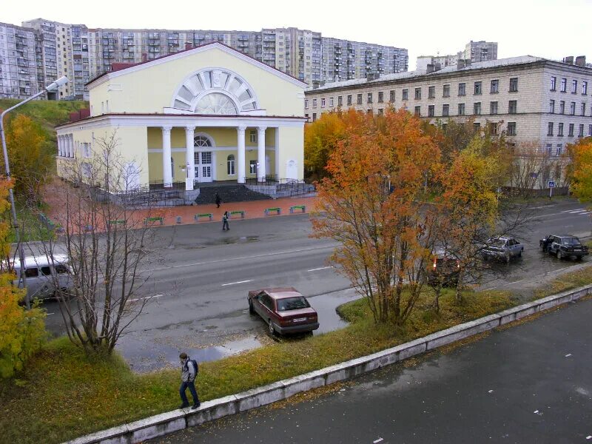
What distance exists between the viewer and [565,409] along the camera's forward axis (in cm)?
1035

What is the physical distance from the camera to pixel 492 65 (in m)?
57.2

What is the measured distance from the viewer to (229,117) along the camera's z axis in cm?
4572

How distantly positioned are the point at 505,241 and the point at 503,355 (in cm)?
1192

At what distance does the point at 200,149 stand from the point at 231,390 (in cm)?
4072

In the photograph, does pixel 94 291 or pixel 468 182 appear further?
pixel 468 182

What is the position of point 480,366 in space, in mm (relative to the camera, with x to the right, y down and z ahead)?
(4555, 3569, 12383)

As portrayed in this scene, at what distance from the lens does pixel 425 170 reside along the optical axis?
13438 mm

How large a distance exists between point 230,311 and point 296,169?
115 feet

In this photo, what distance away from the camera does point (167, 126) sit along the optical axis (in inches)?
1697

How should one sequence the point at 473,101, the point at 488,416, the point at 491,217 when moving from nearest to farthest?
the point at 488,416 < the point at 491,217 < the point at 473,101

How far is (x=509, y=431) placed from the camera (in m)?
9.55

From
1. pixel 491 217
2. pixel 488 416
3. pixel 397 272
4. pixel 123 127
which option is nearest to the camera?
pixel 488 416

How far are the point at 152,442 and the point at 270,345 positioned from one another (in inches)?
190

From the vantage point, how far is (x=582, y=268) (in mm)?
21969

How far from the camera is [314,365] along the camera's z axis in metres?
11.7

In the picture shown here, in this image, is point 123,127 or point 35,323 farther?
point 123,127

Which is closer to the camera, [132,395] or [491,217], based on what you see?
[132,395]

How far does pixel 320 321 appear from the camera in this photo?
1599 cm

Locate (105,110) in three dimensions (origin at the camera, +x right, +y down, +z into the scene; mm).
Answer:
(-17440, -10193, 45938)

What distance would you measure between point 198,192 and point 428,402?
3559 cm

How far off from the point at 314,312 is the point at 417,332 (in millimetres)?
2965

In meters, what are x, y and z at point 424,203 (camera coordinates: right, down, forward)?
(3.40, -0.50, 13.30)
